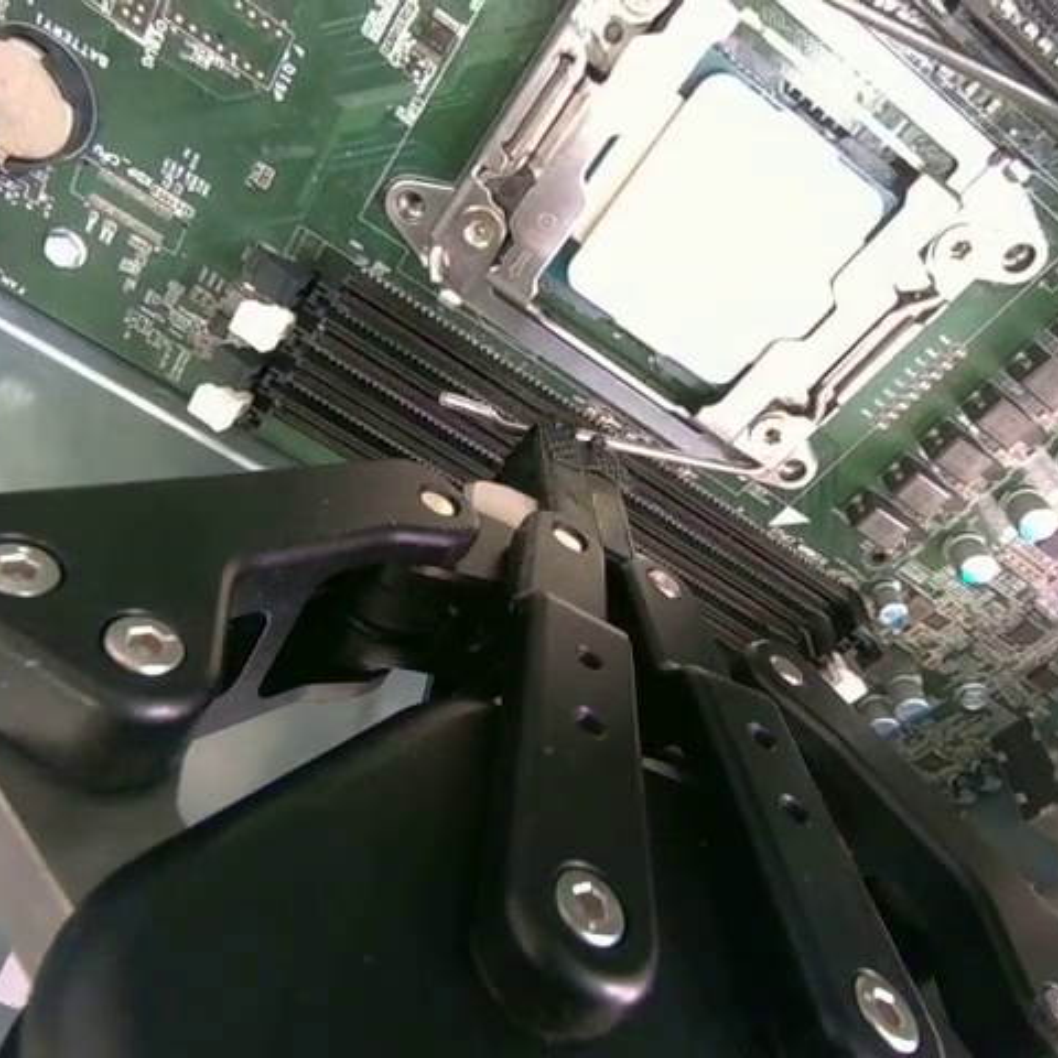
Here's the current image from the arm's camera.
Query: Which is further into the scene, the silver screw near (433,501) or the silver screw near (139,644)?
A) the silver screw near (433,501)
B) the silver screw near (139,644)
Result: A
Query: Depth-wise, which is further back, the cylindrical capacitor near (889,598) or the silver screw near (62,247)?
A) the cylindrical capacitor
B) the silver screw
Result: A
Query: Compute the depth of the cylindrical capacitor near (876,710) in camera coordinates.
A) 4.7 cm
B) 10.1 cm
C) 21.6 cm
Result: C
